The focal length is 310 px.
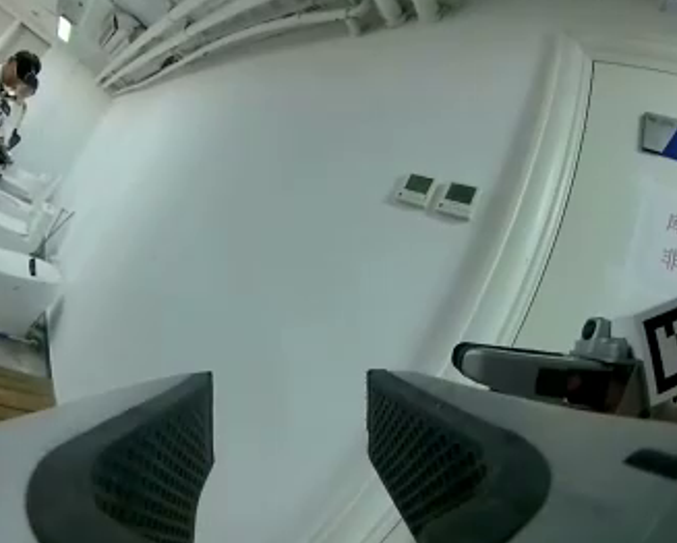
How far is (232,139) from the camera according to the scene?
51.73 inches

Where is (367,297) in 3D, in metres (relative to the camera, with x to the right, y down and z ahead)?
(0.068, 0.061, 0.741)

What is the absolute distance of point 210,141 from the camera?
1428mm

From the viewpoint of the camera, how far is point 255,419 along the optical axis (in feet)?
2.502

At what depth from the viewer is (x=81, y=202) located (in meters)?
2.508

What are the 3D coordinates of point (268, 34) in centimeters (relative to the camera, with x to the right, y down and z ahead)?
(-40.7, -147.8, 157.8)

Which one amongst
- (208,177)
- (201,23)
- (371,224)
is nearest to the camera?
(371,224)

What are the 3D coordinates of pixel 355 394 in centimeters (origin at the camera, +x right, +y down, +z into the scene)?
(3.9, 26.8, 67.5)

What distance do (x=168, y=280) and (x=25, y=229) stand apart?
243.0 centimetres

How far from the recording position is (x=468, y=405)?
0.236 ft

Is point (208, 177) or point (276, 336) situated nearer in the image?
point (276, 336)

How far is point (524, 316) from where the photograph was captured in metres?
0.574

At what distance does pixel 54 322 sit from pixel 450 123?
2.692m

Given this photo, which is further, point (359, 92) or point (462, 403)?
point (359, 92)

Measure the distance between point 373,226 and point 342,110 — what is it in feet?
1.651

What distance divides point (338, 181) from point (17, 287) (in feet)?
7.061

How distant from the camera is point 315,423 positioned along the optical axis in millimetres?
690

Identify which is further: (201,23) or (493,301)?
(201,23)

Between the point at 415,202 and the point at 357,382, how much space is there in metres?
0.442

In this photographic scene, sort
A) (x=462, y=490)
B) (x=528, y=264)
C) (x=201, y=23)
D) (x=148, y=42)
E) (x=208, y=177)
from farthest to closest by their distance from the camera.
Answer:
(x=148, y=42) → (x=201, y=23) → (x=208, y=177) → (x=528, y=264) → (x=462, y=490)

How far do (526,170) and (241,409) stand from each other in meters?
0.902

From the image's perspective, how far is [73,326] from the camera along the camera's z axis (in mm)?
1536

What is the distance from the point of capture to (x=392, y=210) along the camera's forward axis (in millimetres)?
787
